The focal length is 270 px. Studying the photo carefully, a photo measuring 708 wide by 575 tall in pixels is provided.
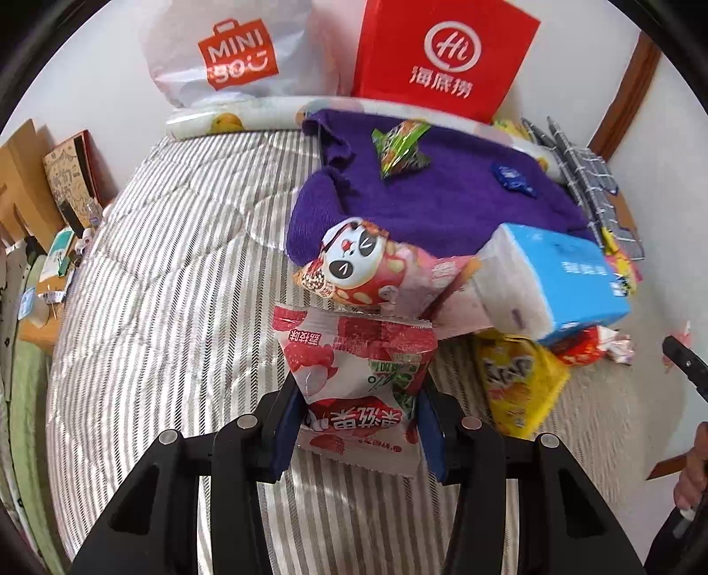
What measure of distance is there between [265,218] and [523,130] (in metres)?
0.540

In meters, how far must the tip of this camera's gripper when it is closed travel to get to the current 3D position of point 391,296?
0.041

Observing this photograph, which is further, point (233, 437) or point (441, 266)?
point (441, 266)

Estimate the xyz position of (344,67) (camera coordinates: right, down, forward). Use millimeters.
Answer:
(-25, -392, 333)

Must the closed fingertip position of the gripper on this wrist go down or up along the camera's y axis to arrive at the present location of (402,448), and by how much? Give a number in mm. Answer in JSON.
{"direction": "down", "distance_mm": 28}

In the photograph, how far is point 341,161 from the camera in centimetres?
24.3

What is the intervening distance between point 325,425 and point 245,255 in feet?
0.456

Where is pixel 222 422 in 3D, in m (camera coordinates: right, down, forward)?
(-0.076, 0.067, 0.127)

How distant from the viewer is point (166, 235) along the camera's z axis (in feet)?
0.603

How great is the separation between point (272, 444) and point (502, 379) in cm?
12.5

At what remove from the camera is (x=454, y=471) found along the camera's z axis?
61 millimetres

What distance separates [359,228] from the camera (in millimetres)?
144

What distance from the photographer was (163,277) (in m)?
0.165

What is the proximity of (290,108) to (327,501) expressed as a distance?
14.55 inches

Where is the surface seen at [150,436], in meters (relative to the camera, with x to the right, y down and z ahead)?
(-0.122, 0.079, 0.110)

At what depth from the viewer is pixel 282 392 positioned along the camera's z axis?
3.65 inches

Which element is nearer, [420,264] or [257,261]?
[420,264]

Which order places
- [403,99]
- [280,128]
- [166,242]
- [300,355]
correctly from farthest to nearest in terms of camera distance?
[403,99], [280,128], [166,242], [300,355]

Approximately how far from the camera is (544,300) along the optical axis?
140mm

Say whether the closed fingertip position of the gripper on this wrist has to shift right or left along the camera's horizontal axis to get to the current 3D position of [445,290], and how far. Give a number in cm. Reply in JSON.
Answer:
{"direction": "right", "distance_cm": 4.5}

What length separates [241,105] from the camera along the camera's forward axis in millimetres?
244

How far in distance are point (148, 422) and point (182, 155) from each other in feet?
0.963

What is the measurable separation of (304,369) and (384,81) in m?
0.391

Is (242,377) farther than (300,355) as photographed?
Yes

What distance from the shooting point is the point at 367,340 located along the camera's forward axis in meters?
0.090

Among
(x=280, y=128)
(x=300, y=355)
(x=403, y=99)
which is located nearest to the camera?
(x=300, y=355)

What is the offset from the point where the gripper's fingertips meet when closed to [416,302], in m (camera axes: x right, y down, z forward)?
(0.029, -0.034, 0.007)
